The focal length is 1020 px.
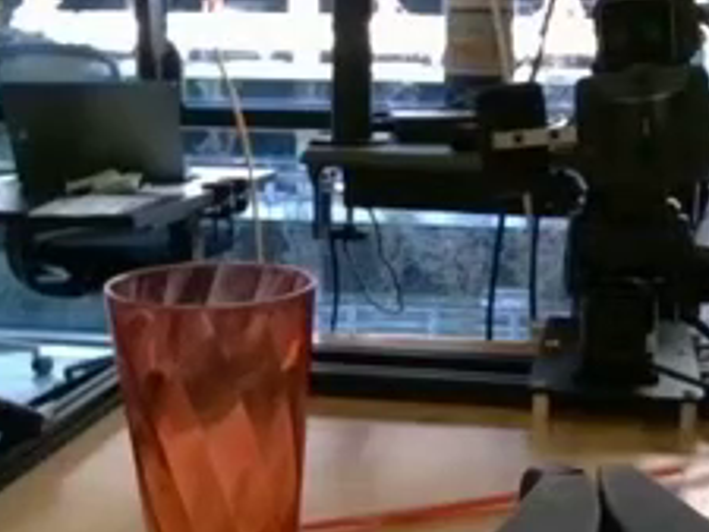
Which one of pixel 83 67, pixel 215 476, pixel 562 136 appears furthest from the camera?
pixel 83 67

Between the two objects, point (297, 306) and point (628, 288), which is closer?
point (297, 306)

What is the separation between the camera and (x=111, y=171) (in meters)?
2.359

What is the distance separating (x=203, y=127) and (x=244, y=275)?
2.990 m

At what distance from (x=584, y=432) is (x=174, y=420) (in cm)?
35.7

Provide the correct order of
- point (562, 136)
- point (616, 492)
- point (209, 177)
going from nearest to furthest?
point (616, 492) < point (562, 136) < point (209, 177)

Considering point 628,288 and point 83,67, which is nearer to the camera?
point 628,288

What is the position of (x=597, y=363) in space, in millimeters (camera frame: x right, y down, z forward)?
(183, 73, 749)

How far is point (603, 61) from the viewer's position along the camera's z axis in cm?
60.8

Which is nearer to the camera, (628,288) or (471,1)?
(628,288)

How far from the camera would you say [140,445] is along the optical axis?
1.559ft

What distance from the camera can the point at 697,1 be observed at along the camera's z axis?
23.24 inches

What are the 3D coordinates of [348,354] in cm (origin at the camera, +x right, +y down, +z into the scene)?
(-0.3, 7.4, 86.0)

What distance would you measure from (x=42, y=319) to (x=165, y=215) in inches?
60.16

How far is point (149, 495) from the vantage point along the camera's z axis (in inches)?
18.87

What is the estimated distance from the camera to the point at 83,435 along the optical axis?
0.739 metres

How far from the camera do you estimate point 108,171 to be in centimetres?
236.0

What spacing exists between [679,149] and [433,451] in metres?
0.262

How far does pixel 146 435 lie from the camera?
0.468 meters

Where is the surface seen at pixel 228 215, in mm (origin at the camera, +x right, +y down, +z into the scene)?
(-286, -114, 2473)

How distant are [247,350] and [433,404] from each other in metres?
0.354

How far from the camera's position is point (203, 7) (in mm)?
3384
